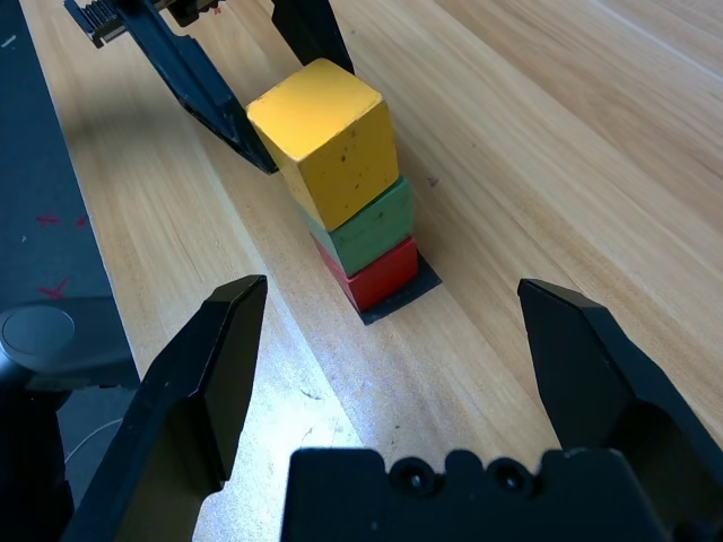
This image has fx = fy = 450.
camera to point (503, 331) distance pls
(in cm) Digits only. 23.4
What is the Euclidean distance between point (503, 331) and the red block at (382, 276)? (in cm) Digits only. 7.0
closest to cam between point (57, 393) and the red block at (382, 276)? red block at (382, 276)
Give me the range from the camera to point (667, 159). (in cm) Digits only. 26.6
